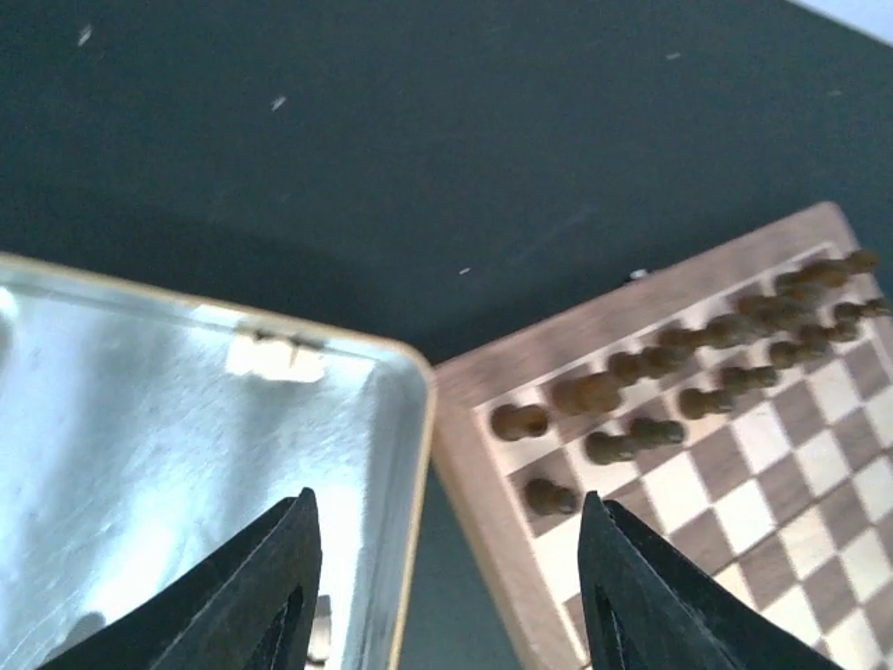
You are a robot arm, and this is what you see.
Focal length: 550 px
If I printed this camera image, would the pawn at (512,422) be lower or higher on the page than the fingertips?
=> In the camera image, the pawn at (512,422) appears higher than the fingertips.
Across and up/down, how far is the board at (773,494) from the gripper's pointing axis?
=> Move 0.164 m right and 0.122 m down.
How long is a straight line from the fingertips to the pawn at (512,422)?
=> 0.130 m in a straight line.
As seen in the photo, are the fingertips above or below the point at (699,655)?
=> In the photo, the fingertips are above the point at (699,655).
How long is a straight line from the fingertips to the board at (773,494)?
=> 0.252 m in a straight line.
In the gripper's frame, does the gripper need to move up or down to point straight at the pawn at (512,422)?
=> It's down.
